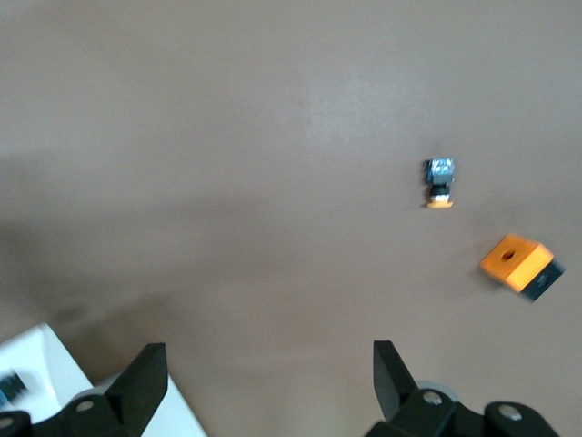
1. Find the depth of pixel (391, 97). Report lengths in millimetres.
551 millimetres.
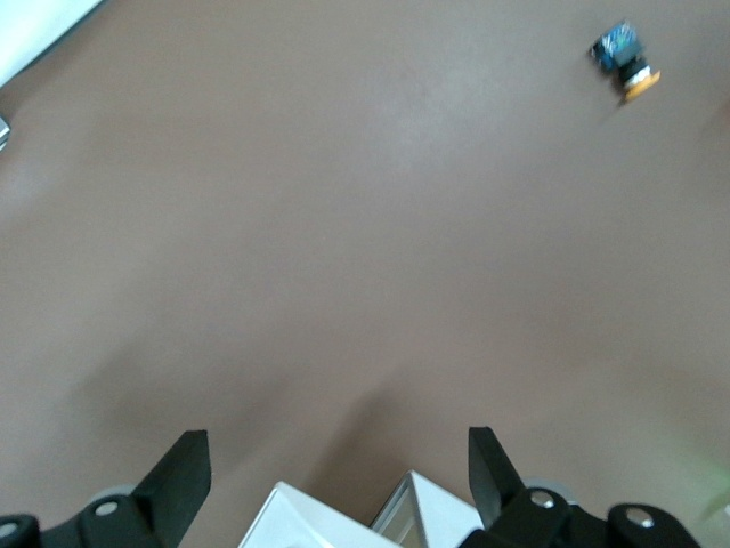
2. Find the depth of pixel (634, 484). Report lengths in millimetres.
585 millimetres.
